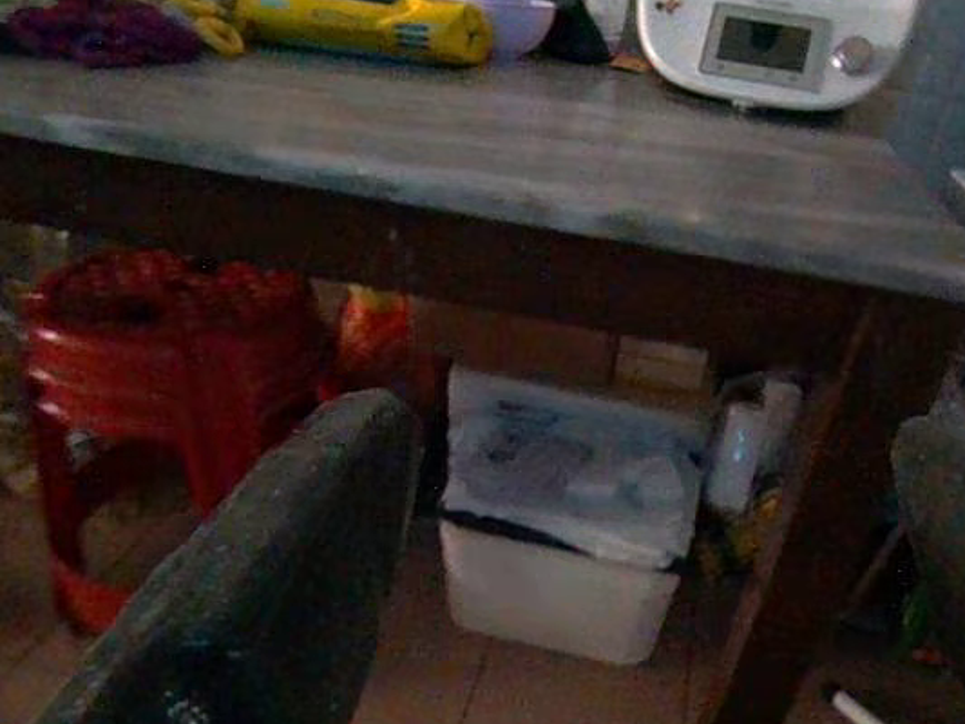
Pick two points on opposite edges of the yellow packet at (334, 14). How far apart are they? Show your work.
Real span ≈ 25.5 cm
Edges: (233, 0), (493, 37)
Span in pixels = √((493 - 233)² + (37 - 0)²) = 263 px
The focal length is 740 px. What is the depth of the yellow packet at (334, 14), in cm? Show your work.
Depth = focal length × real span / span in pixels = 740 × 25.5 / 263 = 71.7 cm
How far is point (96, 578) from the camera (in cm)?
101.7
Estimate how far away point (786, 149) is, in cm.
66.2
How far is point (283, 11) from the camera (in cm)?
72.2
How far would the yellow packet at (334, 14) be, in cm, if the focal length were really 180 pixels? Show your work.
Depth = focal length × real span / span in pixels = 180 × 25.5 / 263 = 17.5 cm
